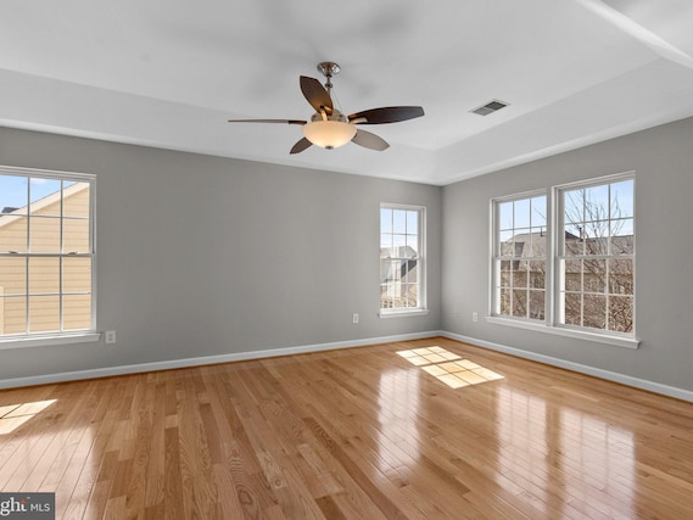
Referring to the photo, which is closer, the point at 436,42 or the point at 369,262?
the point at 436,42

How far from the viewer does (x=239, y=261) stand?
457 centimetres

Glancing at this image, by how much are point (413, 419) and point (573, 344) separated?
238 cm

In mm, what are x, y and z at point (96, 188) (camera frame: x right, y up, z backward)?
(-2627, 758, -3934)

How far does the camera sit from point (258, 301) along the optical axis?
4.68m

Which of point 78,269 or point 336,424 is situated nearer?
point 336,424

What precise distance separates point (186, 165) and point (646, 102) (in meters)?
4.67

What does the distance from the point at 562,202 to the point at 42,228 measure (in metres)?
5.72

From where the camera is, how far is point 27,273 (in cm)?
378

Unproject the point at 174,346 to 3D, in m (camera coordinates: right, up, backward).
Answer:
(-1.97, -0.99, -4.25)

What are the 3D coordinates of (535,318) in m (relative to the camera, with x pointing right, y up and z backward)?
(2.45, -0.76, -4.61)

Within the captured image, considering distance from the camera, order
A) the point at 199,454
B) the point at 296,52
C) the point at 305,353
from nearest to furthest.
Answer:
the point at 199,454 → the point at 296,52 → the point at 305,353

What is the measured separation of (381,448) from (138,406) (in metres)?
2.14

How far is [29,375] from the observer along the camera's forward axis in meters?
3.68

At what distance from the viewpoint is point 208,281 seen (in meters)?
4.42

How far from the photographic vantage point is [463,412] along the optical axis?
9.67 ft

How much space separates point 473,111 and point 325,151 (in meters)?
1.83

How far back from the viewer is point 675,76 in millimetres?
2857

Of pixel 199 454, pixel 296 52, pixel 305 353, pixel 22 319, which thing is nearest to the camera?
pixel 199 454

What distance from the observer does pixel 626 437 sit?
2.47 meters

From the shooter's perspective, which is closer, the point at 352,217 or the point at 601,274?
the point at 601,274

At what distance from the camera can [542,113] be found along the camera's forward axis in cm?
388

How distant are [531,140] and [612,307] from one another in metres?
2.03
